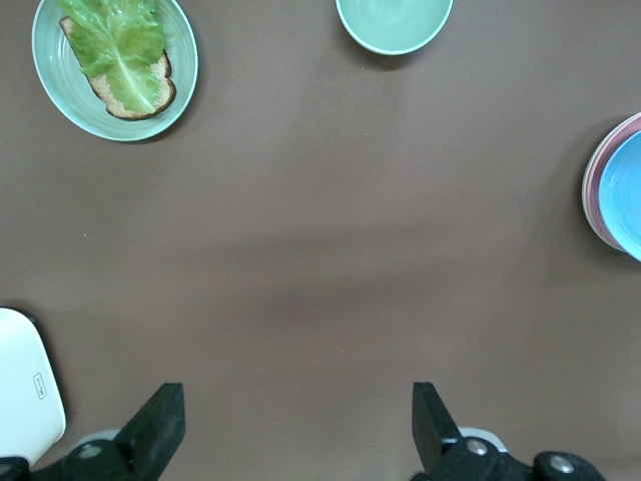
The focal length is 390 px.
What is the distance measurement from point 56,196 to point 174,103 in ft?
0.706

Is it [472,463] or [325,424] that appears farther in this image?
[325,424]

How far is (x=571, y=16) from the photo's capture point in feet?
1.603

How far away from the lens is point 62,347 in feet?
1.917

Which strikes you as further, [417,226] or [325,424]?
[325,424]

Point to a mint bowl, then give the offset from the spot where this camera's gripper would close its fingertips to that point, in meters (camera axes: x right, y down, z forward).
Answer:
[393,19], offset (0.096, -0.340, 0.311)

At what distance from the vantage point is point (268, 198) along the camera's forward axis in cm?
53.6

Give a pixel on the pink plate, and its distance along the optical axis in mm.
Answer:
[596, 190], 516 mm

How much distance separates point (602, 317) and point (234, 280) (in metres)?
0.554

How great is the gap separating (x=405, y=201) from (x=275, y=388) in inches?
13.61

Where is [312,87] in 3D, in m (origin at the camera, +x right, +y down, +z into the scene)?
(-0.014, -0.205, 0.504)

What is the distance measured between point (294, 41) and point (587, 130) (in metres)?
0.409

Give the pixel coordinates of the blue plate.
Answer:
(629, 186)

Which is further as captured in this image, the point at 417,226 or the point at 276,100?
the point at 417,226

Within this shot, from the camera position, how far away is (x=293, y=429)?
0.621m

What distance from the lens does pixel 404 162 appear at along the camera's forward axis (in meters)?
0.527

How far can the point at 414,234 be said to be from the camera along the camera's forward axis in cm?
55.0

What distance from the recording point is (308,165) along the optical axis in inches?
20.73

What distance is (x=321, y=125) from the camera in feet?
1.690

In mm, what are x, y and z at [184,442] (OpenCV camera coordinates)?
(-225, 321, 625)
